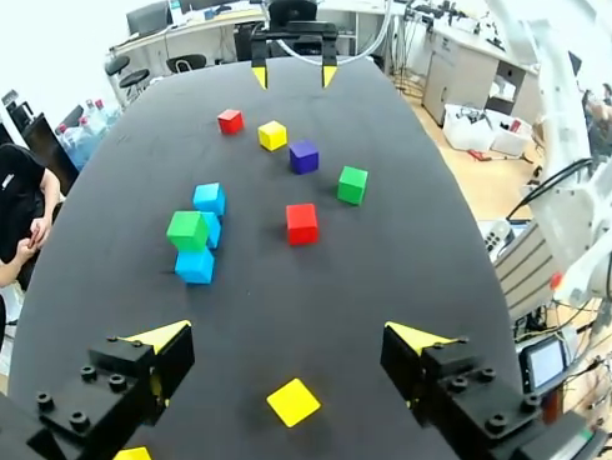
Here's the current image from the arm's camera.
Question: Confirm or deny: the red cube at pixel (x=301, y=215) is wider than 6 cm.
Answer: no

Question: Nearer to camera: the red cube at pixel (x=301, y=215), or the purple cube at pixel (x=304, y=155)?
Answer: The red cube, I think.

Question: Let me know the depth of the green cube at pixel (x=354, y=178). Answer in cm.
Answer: 29.9 cm from the camera.

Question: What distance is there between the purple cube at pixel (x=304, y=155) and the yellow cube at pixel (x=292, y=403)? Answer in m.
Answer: ~0.277 m

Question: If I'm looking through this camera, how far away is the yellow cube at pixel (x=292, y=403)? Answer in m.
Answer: It's 0.170 m away.

